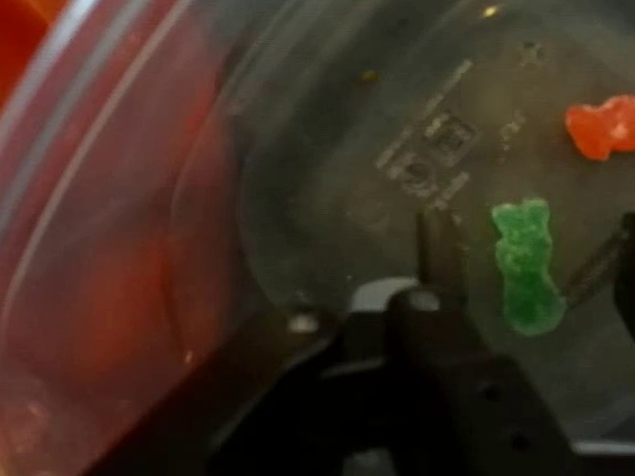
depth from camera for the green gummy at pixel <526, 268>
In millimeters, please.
Approx. 177 mm.
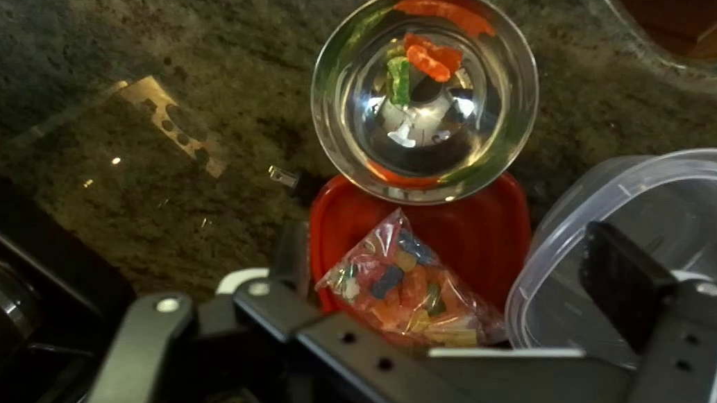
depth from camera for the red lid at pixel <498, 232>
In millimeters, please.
Approx. 360 mm.
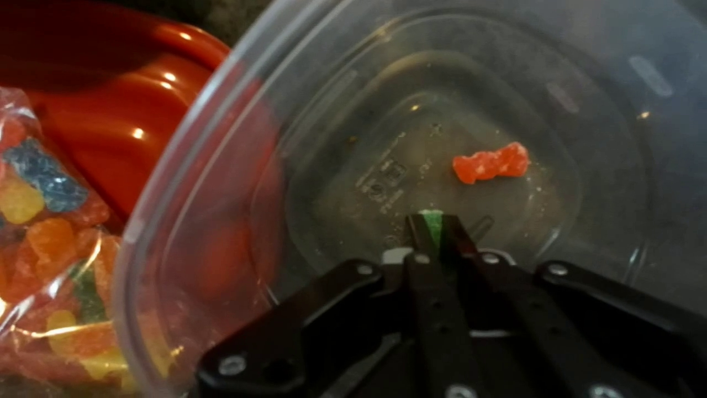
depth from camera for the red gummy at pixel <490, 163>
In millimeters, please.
Approx. 162 mm.
